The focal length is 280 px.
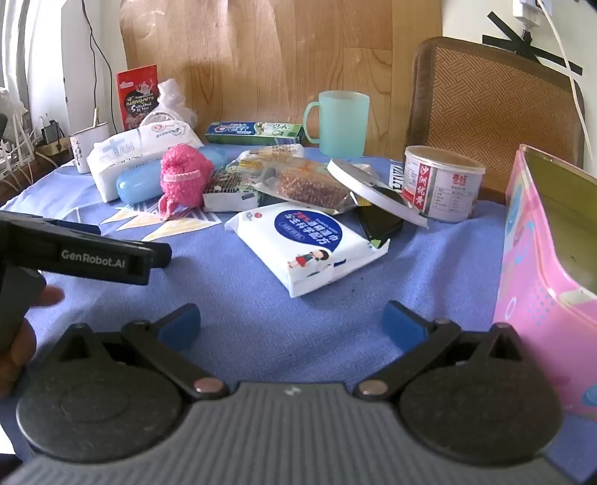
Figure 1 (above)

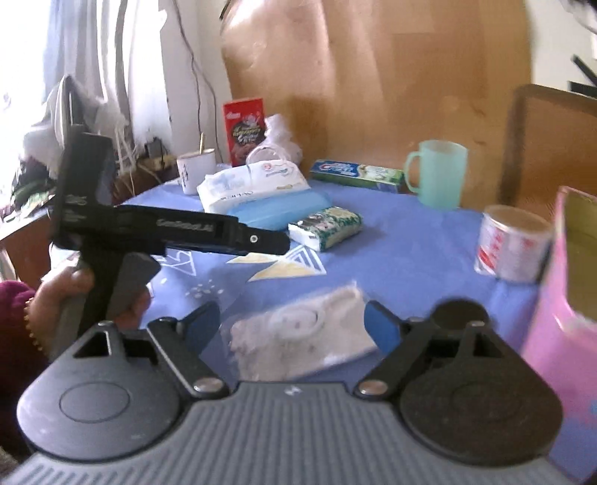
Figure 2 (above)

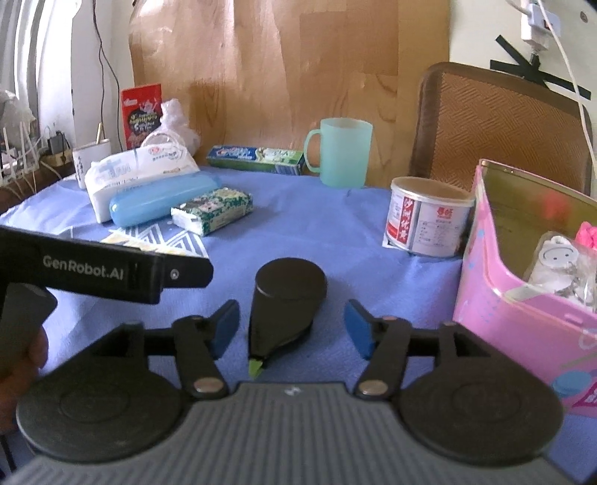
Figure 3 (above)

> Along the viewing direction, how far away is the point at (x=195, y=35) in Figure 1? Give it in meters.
0.465
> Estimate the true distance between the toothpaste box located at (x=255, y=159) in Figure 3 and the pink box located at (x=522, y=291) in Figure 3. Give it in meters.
0.476
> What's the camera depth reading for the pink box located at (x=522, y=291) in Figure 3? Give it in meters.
0.086
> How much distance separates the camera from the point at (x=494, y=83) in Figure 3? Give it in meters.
0.304
